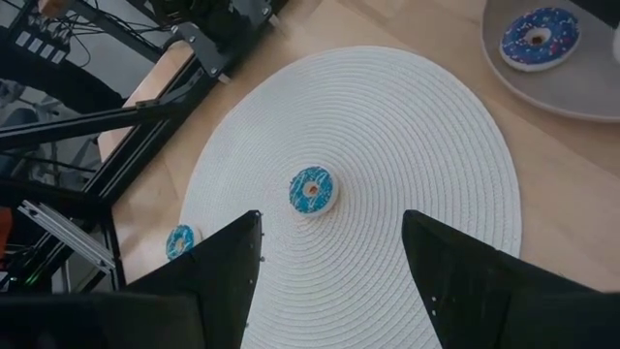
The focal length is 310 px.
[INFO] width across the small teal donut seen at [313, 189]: 5 cm
